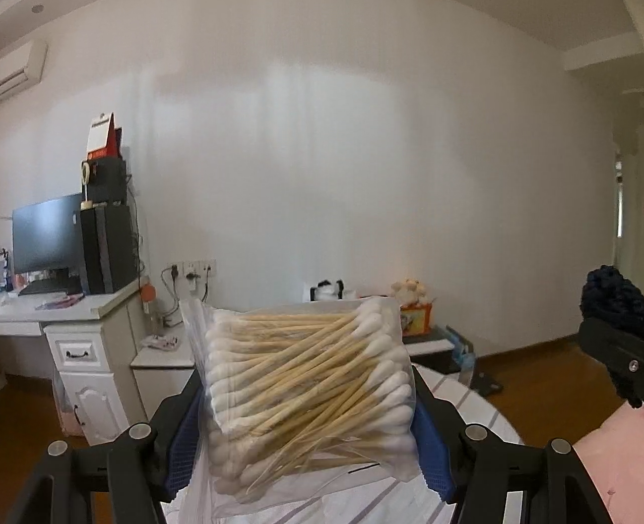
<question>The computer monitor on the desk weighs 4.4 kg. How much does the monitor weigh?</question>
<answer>4.4 kg</answer>
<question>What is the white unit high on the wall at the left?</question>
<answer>An air conditioner</answer>
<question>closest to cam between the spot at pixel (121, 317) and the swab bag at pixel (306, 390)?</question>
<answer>I'd say the swab bag at pixel (306, 390).</answer>
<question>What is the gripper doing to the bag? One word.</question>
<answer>Holding</answer>
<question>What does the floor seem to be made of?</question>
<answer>The floor seems to be made of brown wood.</answer>
